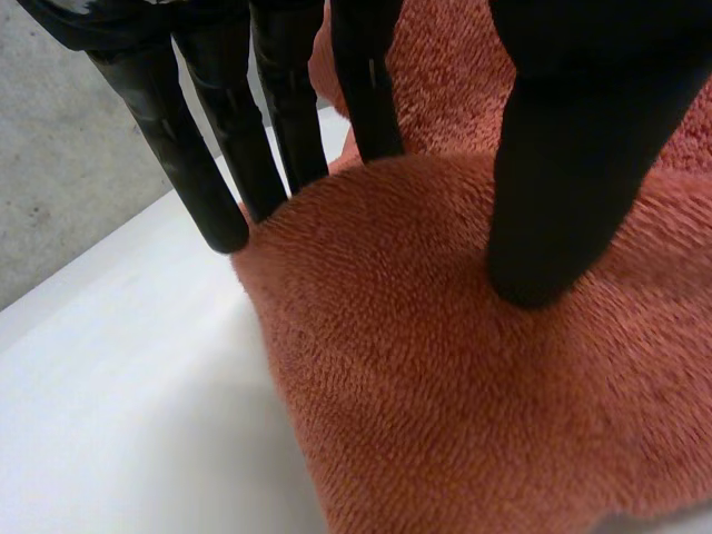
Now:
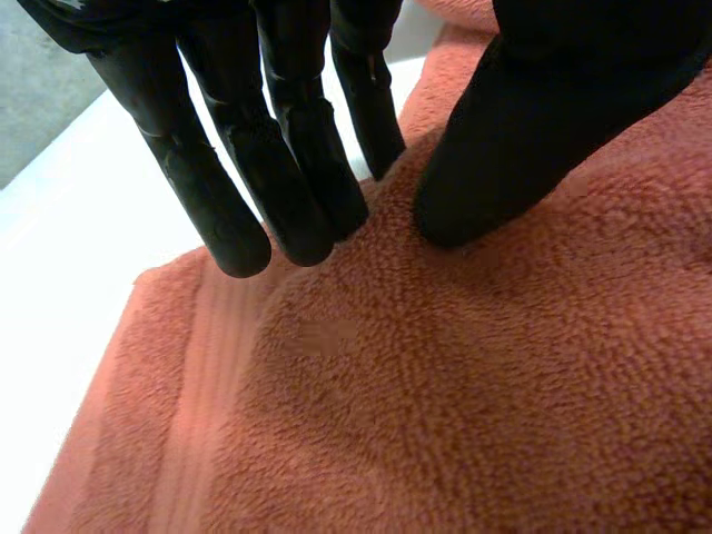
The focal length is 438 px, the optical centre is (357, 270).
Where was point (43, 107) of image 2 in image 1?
[14, 269]
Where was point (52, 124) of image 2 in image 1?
[19, 285]
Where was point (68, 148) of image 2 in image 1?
[25, 315]
